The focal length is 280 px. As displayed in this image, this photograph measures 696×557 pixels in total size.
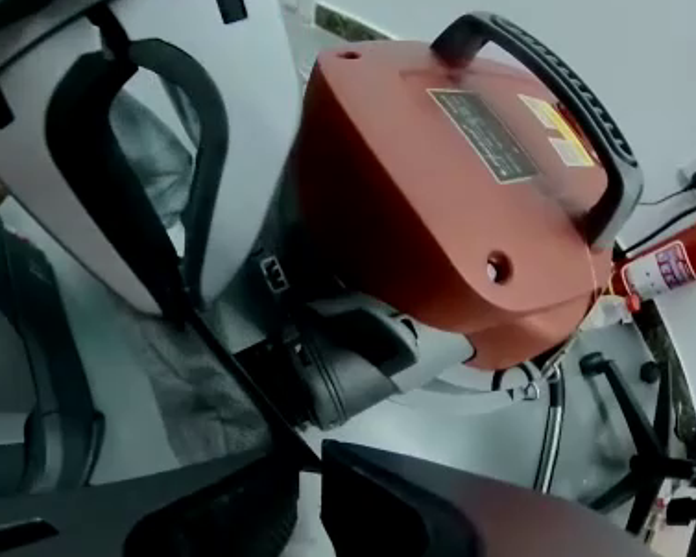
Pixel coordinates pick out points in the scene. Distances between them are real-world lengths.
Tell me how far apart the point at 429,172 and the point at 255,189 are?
65 mm

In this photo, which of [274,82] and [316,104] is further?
[316,104]

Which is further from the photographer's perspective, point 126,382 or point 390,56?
point 126,382

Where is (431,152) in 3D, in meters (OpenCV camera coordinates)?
(0.034, -0.051, 0.108)

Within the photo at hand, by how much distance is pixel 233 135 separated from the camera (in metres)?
0.07

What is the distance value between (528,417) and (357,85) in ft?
2.43

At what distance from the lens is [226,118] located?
6.2 cm

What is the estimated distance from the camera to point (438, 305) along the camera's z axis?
108mm

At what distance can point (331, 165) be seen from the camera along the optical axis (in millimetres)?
118

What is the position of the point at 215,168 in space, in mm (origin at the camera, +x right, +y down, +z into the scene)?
(-36, -31, 69)

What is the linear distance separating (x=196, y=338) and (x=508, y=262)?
12.6cm

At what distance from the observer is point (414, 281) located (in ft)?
0.35

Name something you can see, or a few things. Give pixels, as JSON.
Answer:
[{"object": "fire extinguisher", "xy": [672, 264]}]

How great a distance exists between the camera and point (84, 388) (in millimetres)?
371

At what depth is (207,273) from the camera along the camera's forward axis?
8.7 cm

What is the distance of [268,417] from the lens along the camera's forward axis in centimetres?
10.9

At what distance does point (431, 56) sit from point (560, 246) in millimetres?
127

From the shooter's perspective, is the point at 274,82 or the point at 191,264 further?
the point at 191,264
